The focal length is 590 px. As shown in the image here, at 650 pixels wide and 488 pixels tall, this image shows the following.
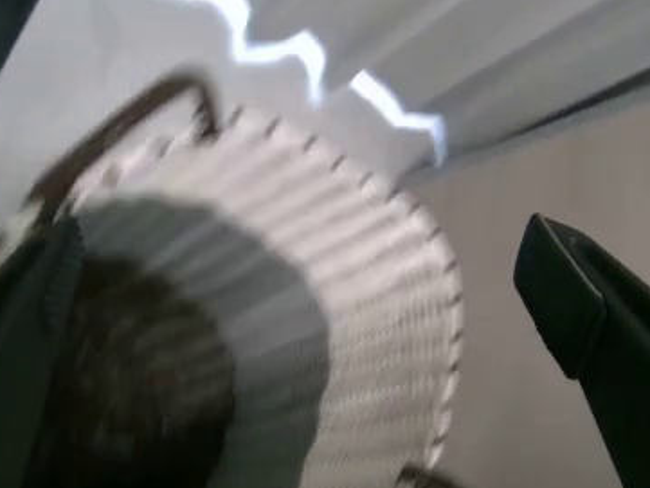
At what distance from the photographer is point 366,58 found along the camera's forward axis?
1.115m

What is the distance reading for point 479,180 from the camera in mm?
1154

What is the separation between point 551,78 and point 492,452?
2.344 feet

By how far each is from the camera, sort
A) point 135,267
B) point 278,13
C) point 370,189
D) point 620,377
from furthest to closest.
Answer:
point 278,13 > point 135,267 > point 370,189 > point 620,377

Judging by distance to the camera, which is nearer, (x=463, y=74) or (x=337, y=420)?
(x=337, y=420)

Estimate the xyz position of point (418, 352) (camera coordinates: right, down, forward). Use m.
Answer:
(0.078, 0.091, 0.501)

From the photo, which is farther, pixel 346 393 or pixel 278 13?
pixel 278 13

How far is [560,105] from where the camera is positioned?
1.196m

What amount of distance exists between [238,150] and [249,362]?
0.981 feet

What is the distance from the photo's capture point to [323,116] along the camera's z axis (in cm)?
117.5

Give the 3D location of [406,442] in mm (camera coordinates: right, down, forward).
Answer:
(59, 147, 436)

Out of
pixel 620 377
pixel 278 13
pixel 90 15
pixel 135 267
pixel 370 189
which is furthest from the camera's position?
pixel 278 13

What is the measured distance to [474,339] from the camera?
105.5 centimetres

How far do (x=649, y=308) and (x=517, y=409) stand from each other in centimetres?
87.8

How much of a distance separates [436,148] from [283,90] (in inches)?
16.92

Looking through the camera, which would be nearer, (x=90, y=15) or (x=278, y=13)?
(x=90, y=15)

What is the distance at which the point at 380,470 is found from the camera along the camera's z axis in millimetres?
427

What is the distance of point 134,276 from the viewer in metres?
0.632

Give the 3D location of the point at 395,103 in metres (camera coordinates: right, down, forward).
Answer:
(0.147, -0.302, 1.269)

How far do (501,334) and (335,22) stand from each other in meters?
0.615

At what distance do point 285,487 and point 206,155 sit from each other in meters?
0.279

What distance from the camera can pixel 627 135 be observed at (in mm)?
991

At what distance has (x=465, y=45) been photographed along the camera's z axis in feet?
3.588
